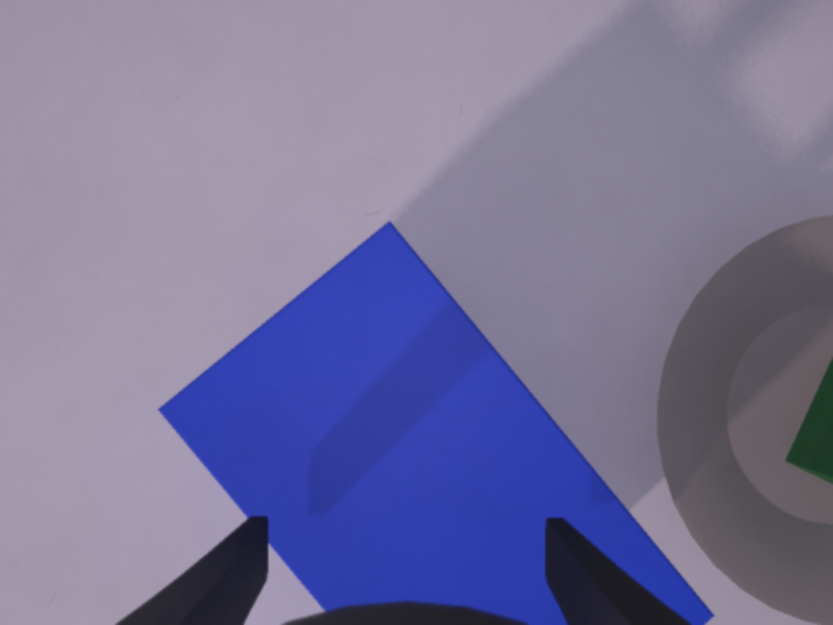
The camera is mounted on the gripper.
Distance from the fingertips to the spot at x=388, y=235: 7.6 centimeters.
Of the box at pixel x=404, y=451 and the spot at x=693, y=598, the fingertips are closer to the box at pixel x=404, y=451.
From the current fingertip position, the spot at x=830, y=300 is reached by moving 15.8 centimeters right, 6.1 centimeters up and 8.3 centimeters forward.
